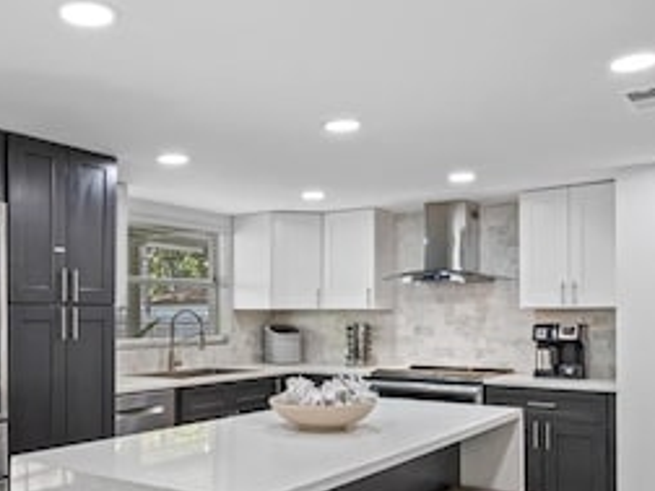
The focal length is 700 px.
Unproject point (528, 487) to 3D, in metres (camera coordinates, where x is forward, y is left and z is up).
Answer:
(4.50, -1.25, -1.55)

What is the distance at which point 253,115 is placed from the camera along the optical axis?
306 cm

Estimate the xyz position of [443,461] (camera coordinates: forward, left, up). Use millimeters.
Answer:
(2853, -454, -884)

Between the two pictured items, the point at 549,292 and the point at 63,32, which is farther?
the point at 549,292

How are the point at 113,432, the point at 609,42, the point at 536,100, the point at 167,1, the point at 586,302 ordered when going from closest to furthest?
the point at 167,1, the point at 609,42, the point at 536,100, the point at 113,432, the point at 586,302

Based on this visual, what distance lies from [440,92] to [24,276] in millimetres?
2010

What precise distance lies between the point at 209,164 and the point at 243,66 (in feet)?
5.40

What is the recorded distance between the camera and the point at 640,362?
417 cm

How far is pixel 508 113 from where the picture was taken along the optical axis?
314 centimetres

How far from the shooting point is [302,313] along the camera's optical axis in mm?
6391

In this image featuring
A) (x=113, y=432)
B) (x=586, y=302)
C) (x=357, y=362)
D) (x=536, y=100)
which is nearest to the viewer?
(x=536, y=100)

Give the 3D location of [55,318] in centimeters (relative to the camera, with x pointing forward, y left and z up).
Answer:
(329, 133, -36)

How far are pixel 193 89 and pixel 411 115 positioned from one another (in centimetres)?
97

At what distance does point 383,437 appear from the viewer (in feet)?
7.06

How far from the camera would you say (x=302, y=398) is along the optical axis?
230 centimetres

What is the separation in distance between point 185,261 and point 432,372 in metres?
2.12

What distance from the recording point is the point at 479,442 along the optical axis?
2938mm

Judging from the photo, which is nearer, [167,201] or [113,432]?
[113,432]

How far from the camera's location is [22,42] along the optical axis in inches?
85.5

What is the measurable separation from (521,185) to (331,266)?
169 cm

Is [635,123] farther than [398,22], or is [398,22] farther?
[635,123]

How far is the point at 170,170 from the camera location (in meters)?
4.15

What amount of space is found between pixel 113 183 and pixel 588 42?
2436 millimetres
